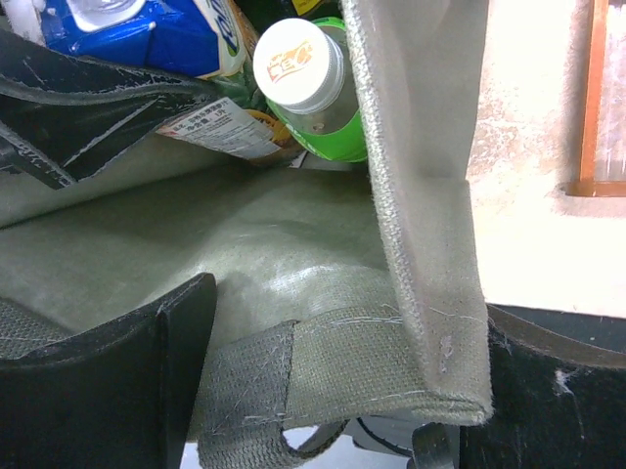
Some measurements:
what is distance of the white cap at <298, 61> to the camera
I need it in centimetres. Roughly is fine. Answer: 13cm
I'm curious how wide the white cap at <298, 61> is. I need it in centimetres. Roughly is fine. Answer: 3cm
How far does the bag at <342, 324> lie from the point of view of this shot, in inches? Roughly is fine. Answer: 4in
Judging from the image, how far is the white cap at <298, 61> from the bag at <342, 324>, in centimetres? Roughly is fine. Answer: 9cm
